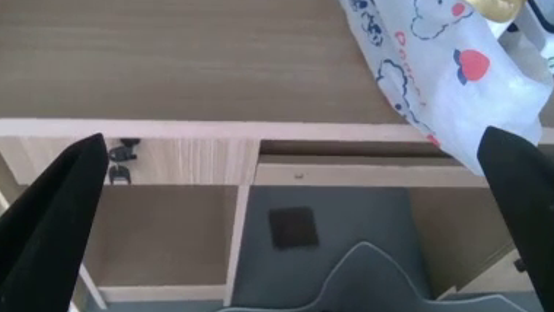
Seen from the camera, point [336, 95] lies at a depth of 20.7 inches.
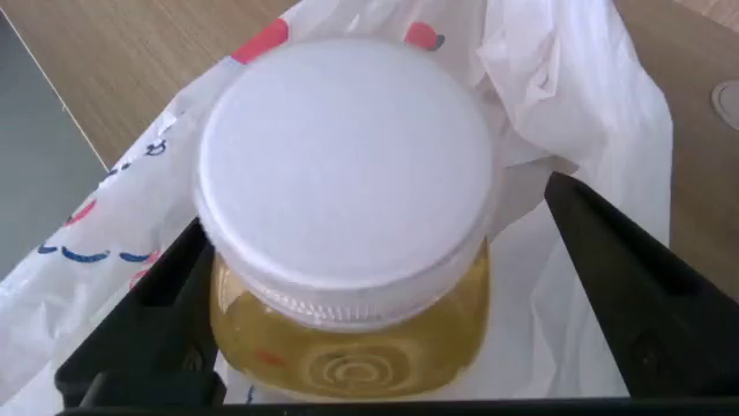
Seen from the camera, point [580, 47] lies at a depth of 7.9 inches.
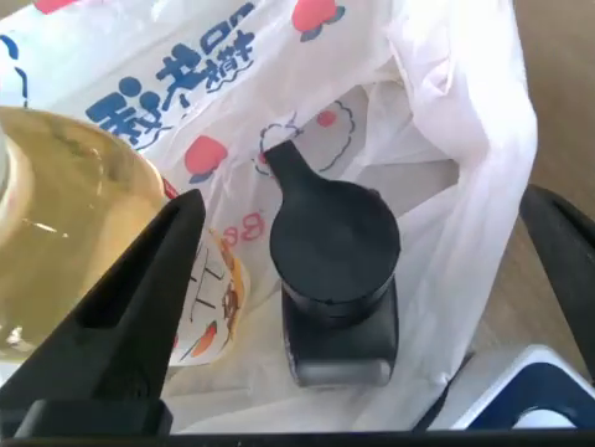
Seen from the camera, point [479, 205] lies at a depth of 7.6 inches.
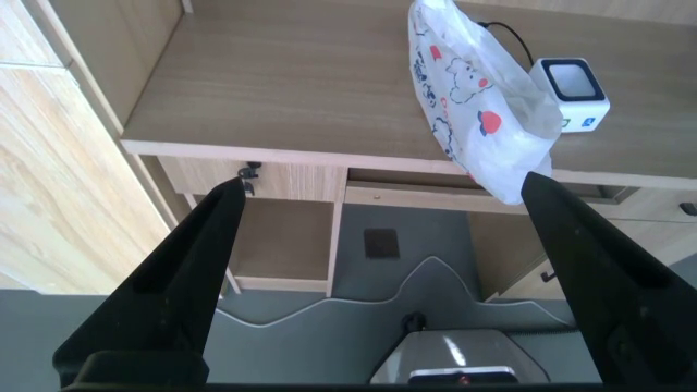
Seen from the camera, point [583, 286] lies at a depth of 3.8 inches.
